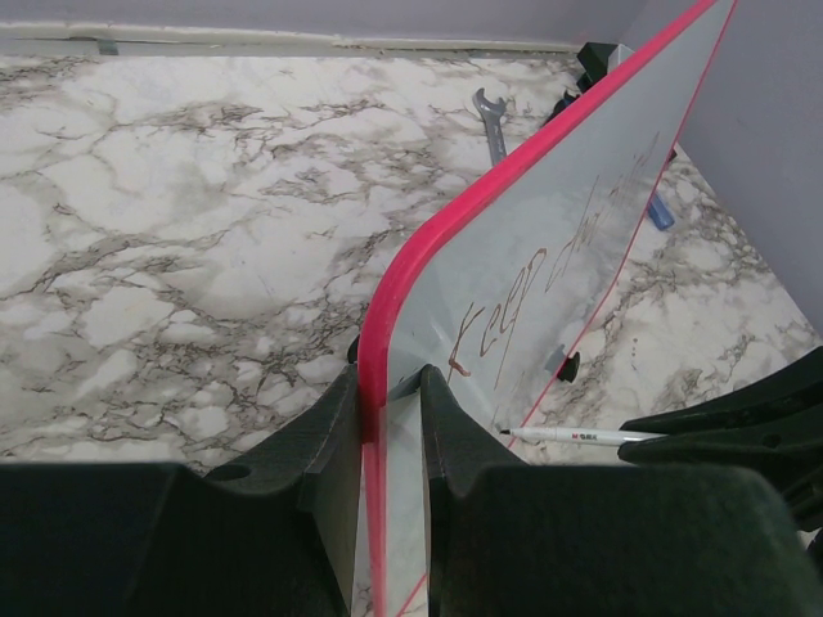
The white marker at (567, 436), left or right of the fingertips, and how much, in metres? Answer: right by 0.104 metres
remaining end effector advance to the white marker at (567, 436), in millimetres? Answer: 65 millimetres
